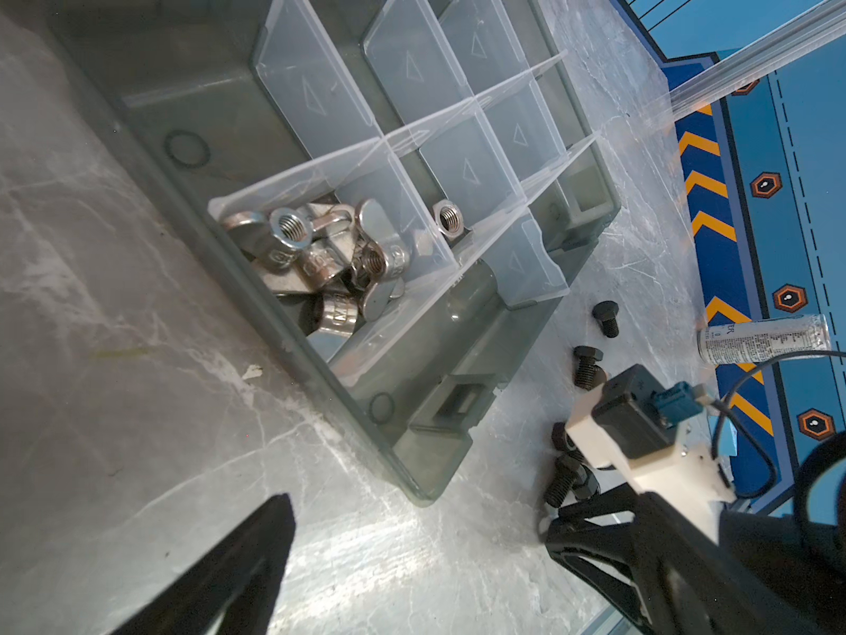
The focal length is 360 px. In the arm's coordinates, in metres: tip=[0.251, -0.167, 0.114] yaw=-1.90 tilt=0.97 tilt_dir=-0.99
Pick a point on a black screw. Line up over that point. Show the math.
Black screw: pixel (606, 309)
Where the gripper would land: (315, 469)
Offset right in the image ≈ 0.269 m
Offset up in the image ≈ 0.114 m
Image right, in the arm's axes = (cos(yaw), sin(yaw)) = (cos(-1.90), sin(-1.90)) = (-0.323, -0.946)
Image up, in the arm's axes = (-sin(yaw), cos(yaw)) = (0.946, -0.323)
Move = offset right × image right + offset up × image up = 0.269 × (-0.323, -0.946) + 0.114 × (0.946, -0.323) = (0.021, -0.291) m
Goal = tip + move = (0.251, -0.167) + (0.021, -0.291) = (0.272, -0.458) m
Distance to move = √(0.021² + (-0.291)²) = 0.292 m
Already lined up (within 0.02 m)? 0.292 ≥ 0.02, so no
